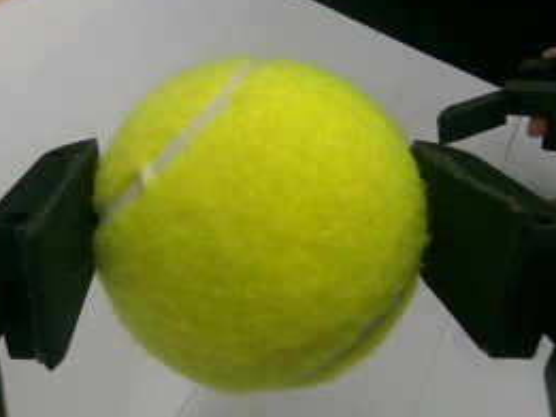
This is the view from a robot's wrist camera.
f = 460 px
Seen from the camera, the spot at pixel <11, 145> lies at a depth of 0.261 metres.
Behind the spot at pixel <182, 143>, at a greater camera distance, sits the spot at pixel <484, 362>, by 0.179 metres.
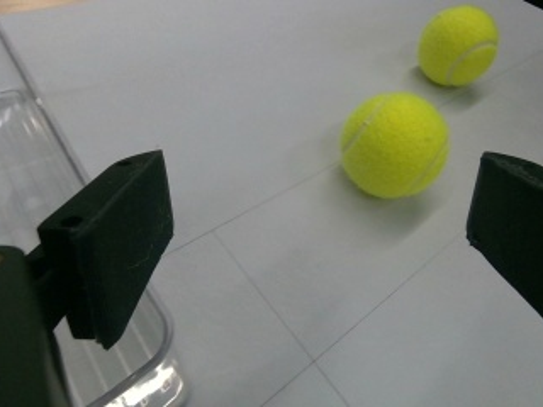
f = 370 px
Seen from the camera, the spot at pixel <95, 190> lies at a depth of 0.080 metres.
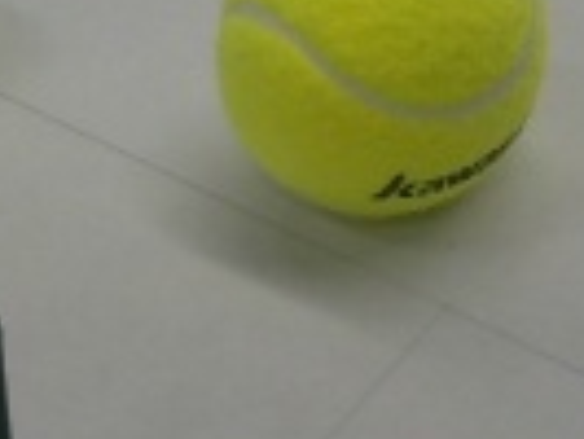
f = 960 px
Seen from the camera, the spot at pixel <392, 388> lies at a depth of 0.178 metres.
